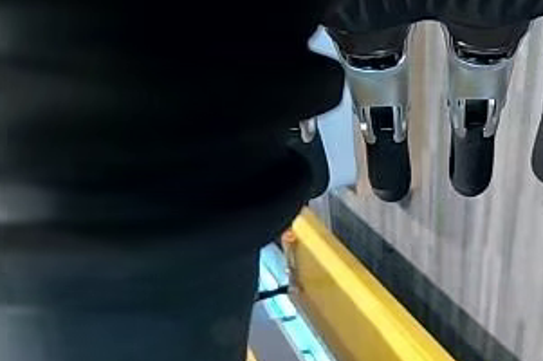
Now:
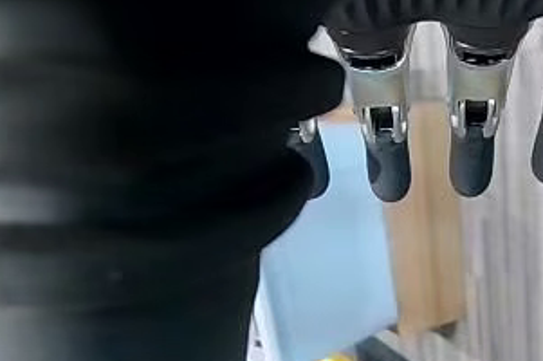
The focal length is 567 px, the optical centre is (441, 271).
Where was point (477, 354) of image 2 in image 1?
[426, 223]
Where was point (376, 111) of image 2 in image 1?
on the gripper
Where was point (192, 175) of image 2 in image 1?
on the gripper
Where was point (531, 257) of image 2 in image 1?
hidden
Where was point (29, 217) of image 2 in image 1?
on the gripper
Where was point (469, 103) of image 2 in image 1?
on the gripper
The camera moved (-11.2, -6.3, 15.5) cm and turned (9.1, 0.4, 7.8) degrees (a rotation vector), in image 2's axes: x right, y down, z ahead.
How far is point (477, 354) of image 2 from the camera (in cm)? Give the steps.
In image 1: (426, 223)
Lens distortion: small
With the camera's turn undone = (426, 223) rotated by (-9.1, -0.4, -7.8) degrees = (422, 316)
Disparity in x = 422 − 477 = -55 px
Pixels from centre = 422 − 441 = -19 px
Depth = (focal length × move right − pixels from centre × move ahead) / disparity = (567 × (-11.2) − (-19) × 15.5) / (-55) = (-6350.4 − (-294.5)) / (-55) = -6055.9 / (-55) = 110.1 cm
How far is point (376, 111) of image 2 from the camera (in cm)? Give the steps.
In image 1: it moves with the camera, so can't triangulate
Depth ≈ 16.4 cm
